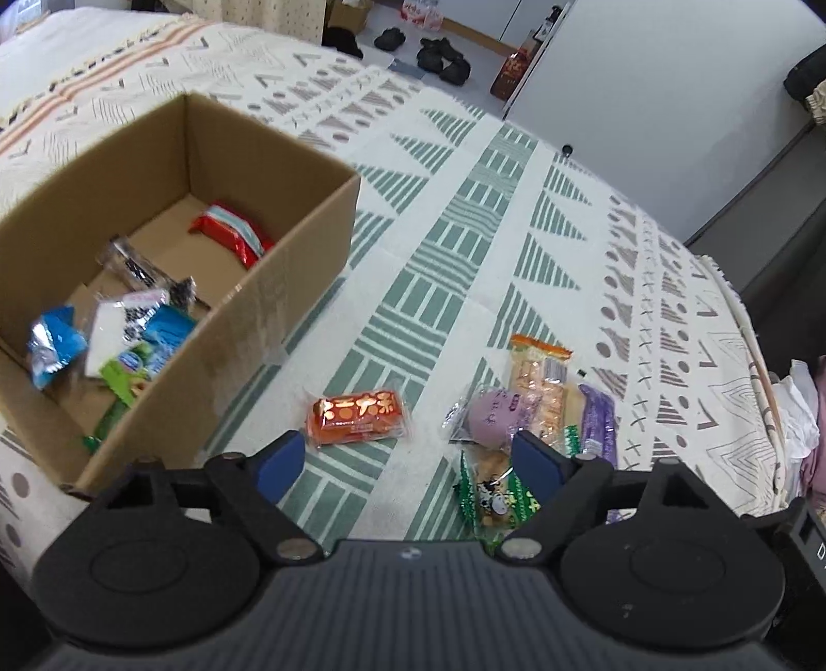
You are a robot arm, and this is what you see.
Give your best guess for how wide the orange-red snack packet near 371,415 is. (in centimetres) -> About 2.7 centimetres.
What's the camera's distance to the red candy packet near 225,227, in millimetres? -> About 238 millimetres.
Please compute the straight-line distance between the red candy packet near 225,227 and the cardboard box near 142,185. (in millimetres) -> About 75 millimetres.
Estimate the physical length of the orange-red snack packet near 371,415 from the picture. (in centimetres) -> About 5.8 centimetres.
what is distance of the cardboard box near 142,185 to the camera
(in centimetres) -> About 20.5 centimetres.
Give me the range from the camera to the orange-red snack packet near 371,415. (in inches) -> About 8.4 inches.
